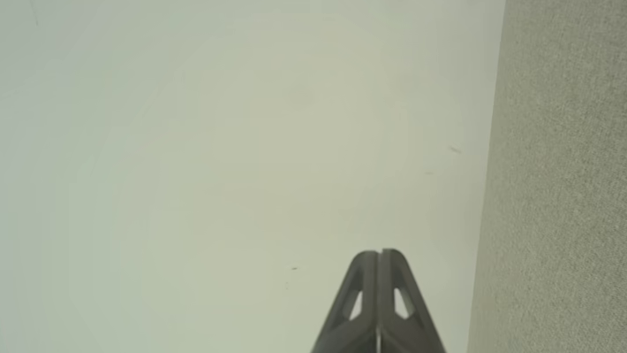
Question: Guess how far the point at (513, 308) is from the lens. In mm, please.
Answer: About 309 mm.

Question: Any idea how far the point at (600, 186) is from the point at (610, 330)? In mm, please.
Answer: It comes to 72 mm.

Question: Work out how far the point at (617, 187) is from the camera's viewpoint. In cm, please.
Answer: Depth: 18.3 cm.

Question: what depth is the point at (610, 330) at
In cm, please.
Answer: I'd estimate 17.9 cm.

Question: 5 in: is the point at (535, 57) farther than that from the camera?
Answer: yes

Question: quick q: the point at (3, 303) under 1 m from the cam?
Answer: yes

